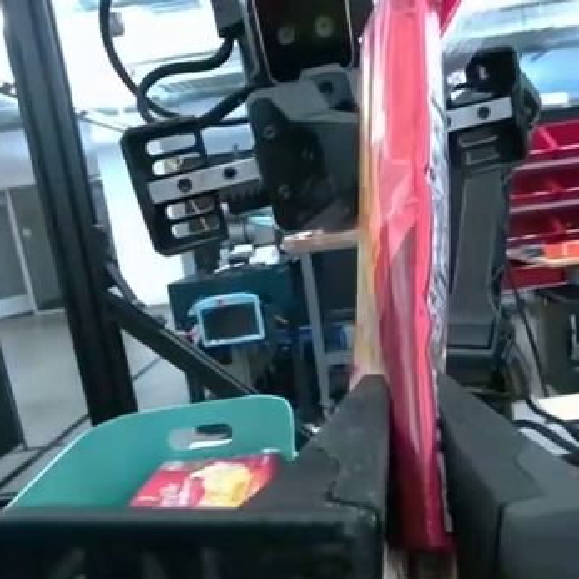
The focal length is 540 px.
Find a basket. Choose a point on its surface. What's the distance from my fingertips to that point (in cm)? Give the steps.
Where the fingertips would meet: at (394, 395), depth: about 10.9 cm
Basket: at (107, 464), depth: about 46.8 cm
Ahead = object depth - fingertip depth = 46.8 - 10.9 = 35.9 cm
Right of the fingertips: about -21.5 cm
Down from the fingertips: about 12.2 cm
Straight-line distance = sqrt(ahead^2 + right^2 + down^2) = sqrt(35.9^2 + (-21.5)^2 + 12.2^2) = 43.6 cm
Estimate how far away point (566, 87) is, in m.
4.330
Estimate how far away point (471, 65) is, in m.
0.259
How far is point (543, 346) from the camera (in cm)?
286.1
